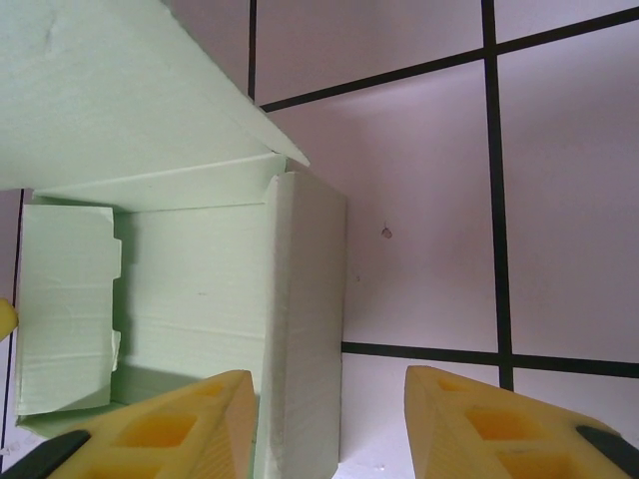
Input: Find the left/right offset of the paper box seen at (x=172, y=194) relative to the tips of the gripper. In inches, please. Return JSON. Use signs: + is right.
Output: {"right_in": -2.5}
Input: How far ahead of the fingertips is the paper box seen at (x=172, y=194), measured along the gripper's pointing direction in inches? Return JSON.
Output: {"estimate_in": 3.5}
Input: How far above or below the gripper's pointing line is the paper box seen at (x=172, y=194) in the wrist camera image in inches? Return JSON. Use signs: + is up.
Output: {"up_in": 0.7}
